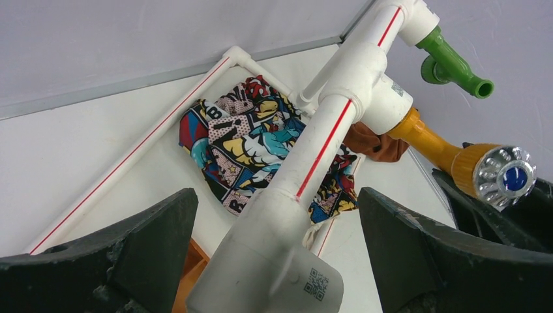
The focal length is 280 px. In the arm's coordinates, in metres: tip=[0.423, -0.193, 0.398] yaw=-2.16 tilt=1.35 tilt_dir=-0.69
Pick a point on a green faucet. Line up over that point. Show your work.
Green faucet: pixel (444, 68)
Spot straight below the gripper: (277, 192)
Offset right in the image ~ 0.207 m
Offset up in the image ~ 0.172 m
Image right, in the arm's axes = (cos(yaw), sin(yaw)) = (cos(-2.16), sin(-2.16)) = (-0.556, -0.831)
Image up, in the arm's axes = (-sin(yaw), cos(yaw)) = (0.831, -0.556)
Move = offset right * image right + offset up * image up = 0.207 * (-0.556, -0.831) + 0.172 * (0.831, -0.556) = (0.028, -0.268) m
New position = tip + move = (0.423, -0.193) + (0.028, -0.268) = (0.451, -0.461) m
Distance to move = sqrt(0.028**2 + (-0.268)**2) = 0.269 m
Lined up to begin with (within 0.02 m)? 0.269 >= 0.02, so no
